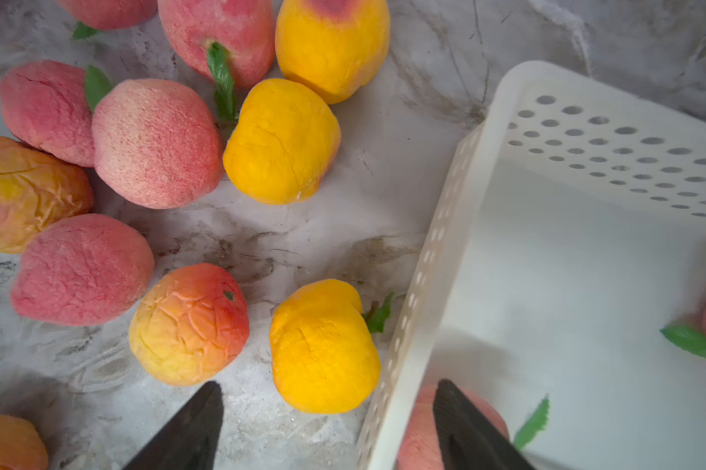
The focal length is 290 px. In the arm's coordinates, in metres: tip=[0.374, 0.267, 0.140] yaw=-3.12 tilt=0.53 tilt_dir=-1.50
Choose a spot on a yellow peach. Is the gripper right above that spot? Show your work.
Yellow peach: pixel (323, 346)
Where the gripper would land: (333, 344)
Error right in the image ≈ -0.005 m
Error up in the image ≈ -0.001 m
Image right, in the arm's axes = (cos(yaw), sin(yaw)) = (cos(-3.12), sin(-3.12)) = (-1.000, -0.022)
Image up, in the arm's axes = (-sin(yaw), cos(yaw)) = (0.022, -1.000)
Move = error right · image right + error up · image up = -0.005 · (-1.000, -0.022) + (-0.001) · (0.022, -1.000) = (0.005, 0.001) m
Goal = tip + move = (0.374, 0.267) + (0.005, 0.001) = (0.379, 0.268) m
Distance to move = √(0.005² + 0.001²) = 0.005 m
Lined up (within 0.02 m)? 0.005 < 0.02, so yes
